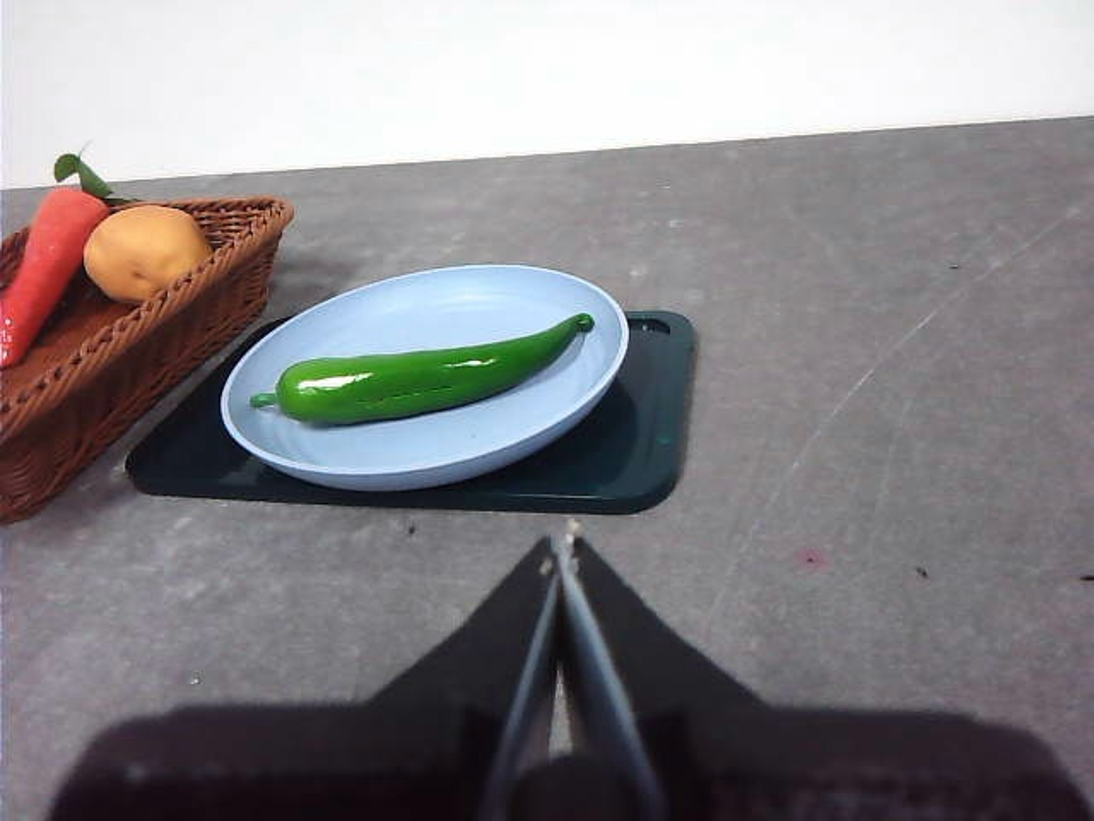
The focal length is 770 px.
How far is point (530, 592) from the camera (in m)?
0.11
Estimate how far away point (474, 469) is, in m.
0.32
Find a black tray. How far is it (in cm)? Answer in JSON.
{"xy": [643, 443], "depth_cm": 34.2}
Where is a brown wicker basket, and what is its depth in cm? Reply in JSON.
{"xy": [105, 368], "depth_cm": 36.7}
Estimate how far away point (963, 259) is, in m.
0.45
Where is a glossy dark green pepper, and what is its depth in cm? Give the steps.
Location: (417, 377)
Opposite edges: (252, 406), (559, 354)
Apparent size = √((559 − 252)² + (406 − 354)²) = 311 px
Physical size ≈ 15.2 cm
Depth = focal length × physical size / apparent size = 770 × 15.2 / 311 = 37.6 cm
